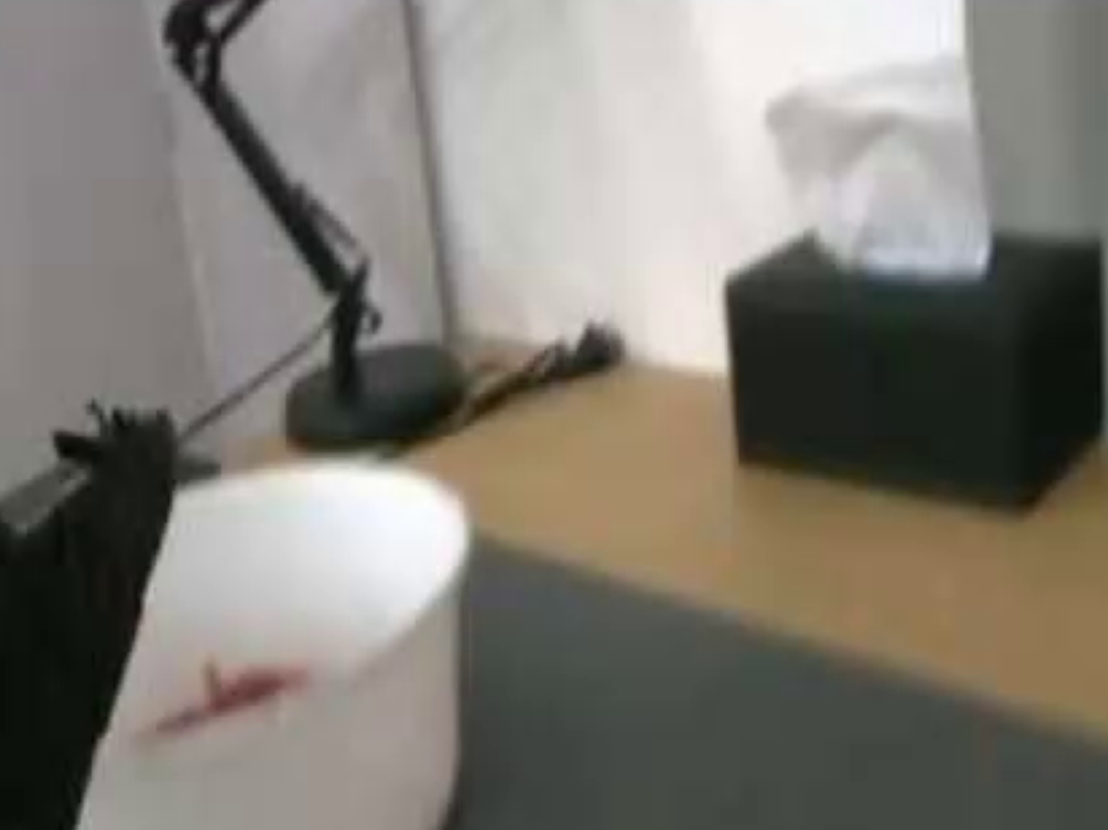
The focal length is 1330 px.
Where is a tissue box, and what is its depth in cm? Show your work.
Pixel: (920, 386)
Endpoints: (734, 371), (1101, 371)
Span in the image = 1101 - 734 = 367 px
Physical span ≈ 22.4 cm
Depth = focal length · physical span / span in the image = 1330 · 22.4 / 367 = 81.2 cm
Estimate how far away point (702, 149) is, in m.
1.00
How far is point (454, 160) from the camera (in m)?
1.20
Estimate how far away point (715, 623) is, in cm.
70.3
